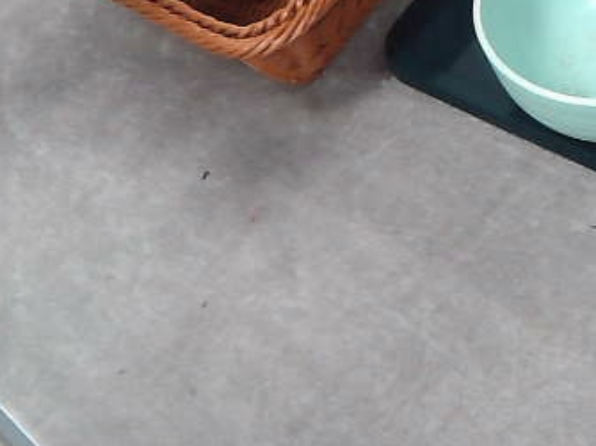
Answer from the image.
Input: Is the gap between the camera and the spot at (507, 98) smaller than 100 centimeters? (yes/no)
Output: Yes
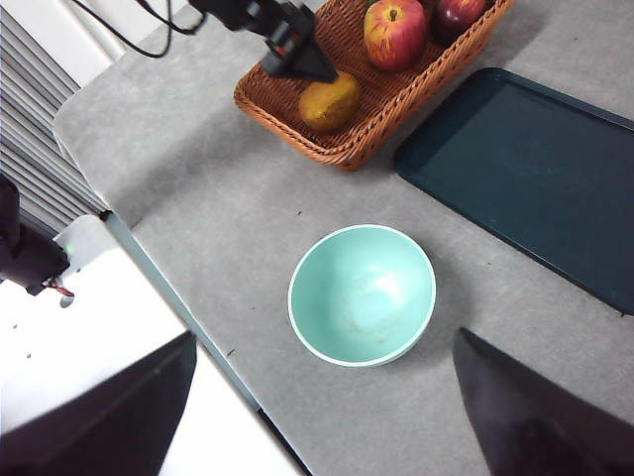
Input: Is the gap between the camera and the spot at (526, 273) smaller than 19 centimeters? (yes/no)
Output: No
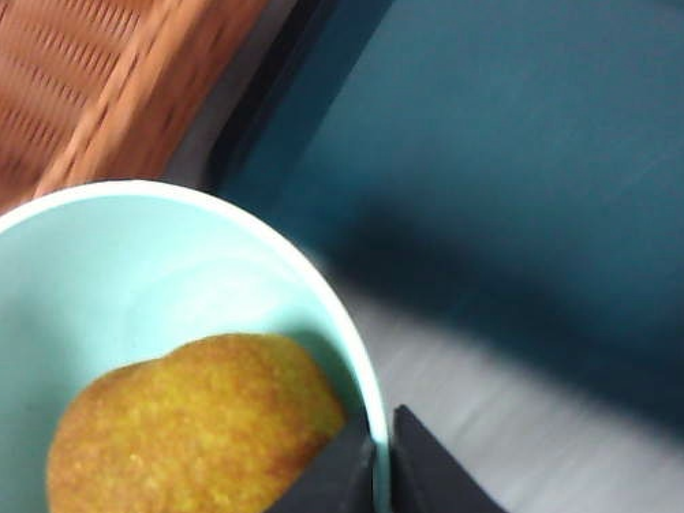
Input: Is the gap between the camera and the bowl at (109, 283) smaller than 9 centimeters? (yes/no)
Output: No
